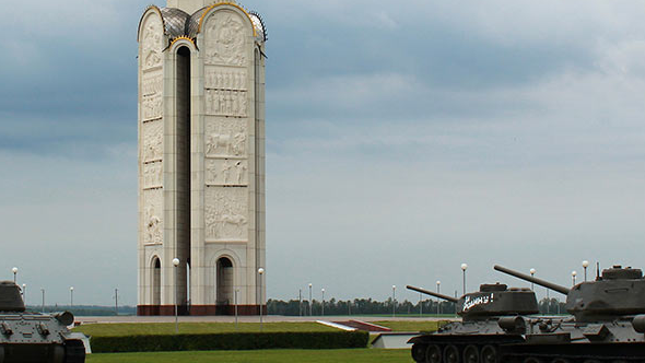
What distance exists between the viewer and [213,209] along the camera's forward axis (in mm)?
74090

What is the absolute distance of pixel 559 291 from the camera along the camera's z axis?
94.0 feet

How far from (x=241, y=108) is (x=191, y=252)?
748 centimetres

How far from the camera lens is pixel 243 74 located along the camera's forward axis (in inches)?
2936

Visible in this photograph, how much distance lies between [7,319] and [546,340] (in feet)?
36.1

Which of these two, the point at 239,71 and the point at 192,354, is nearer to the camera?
the point at 192,354

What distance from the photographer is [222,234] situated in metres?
74.3

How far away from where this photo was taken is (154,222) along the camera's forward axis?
74921mm

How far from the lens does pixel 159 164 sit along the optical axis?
7458cm

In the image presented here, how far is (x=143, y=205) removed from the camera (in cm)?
7591

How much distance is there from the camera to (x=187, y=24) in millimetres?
73688

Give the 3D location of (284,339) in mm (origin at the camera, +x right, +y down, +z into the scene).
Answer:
(-1359, 5644, 54227)

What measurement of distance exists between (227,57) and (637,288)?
50.6 m

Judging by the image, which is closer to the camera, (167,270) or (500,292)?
(500,292)

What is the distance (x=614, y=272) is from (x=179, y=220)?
1983 inches

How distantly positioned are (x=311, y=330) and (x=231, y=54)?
70.4ft

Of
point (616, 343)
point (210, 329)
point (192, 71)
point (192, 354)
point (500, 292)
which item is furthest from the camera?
point (192, 71)

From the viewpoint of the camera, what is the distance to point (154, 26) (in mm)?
74827

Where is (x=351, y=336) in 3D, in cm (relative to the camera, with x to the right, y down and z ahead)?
(105, 567, 5583)

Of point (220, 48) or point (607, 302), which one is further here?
point (220, 48)

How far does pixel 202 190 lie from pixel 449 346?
127 feet

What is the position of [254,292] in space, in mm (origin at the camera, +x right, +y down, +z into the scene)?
(-3387, 5483, 74802)

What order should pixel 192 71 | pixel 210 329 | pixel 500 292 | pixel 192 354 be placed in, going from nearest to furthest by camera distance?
pixel 500 292, pixel 192 354, pixel 210 329, pixel 192 71
